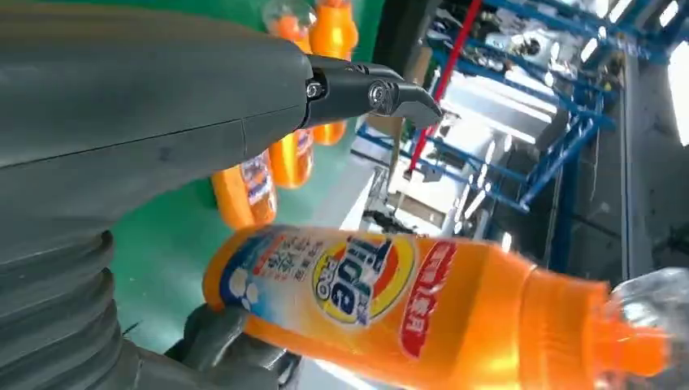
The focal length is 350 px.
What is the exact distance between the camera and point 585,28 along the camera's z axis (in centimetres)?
239.9

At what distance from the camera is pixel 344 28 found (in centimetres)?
54.4

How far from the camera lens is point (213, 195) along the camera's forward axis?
51.4 cm

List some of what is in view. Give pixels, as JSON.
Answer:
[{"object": "bottle", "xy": [422, 305]}]

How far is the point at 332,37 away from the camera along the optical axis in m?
0.54
